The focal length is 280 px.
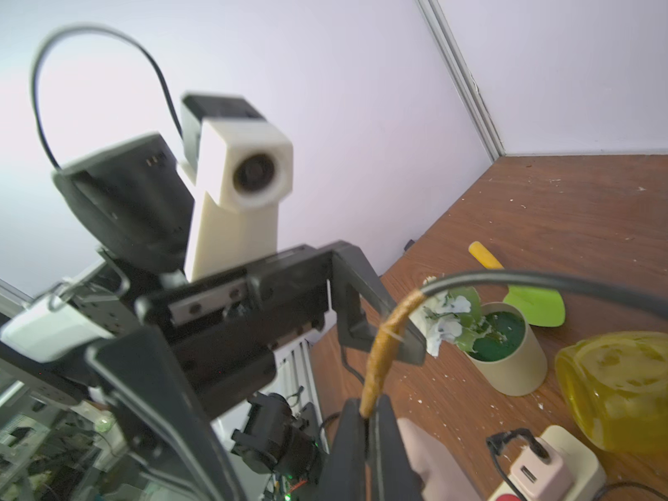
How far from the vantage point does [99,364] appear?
0.359ft

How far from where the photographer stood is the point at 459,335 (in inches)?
11.70

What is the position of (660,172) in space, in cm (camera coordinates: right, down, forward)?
(48.5, -10.9, 37.1)

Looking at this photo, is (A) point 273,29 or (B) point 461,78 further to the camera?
(B) point 461,78

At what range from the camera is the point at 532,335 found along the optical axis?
293mm

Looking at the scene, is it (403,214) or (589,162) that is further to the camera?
(403,214)

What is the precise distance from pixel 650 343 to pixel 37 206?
0.896 m

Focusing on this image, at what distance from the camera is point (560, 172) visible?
1.692 feet

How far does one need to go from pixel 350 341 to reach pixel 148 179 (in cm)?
15.9

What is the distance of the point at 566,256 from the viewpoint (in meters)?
0.392

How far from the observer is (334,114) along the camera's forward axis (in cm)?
64.6

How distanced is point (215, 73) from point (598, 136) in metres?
0.752

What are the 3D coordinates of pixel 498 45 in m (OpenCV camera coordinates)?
(0.348, -0.403, 0.564)

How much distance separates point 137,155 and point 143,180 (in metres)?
0.013

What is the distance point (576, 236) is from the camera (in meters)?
0.402

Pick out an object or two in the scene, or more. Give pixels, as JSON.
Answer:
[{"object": "cord", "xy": [385, 346]}]

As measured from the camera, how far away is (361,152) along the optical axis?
67.9 centimetres

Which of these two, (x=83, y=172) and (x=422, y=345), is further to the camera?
(x=83, y=172)
